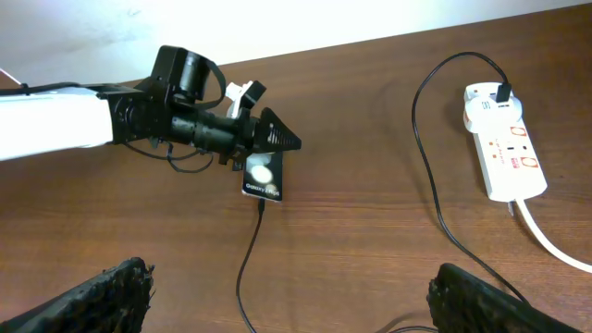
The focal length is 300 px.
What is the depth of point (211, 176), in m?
0.577
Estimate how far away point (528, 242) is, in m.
0.374
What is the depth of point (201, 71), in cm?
40.3
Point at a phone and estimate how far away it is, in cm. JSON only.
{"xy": [264, 165], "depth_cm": 50.2}
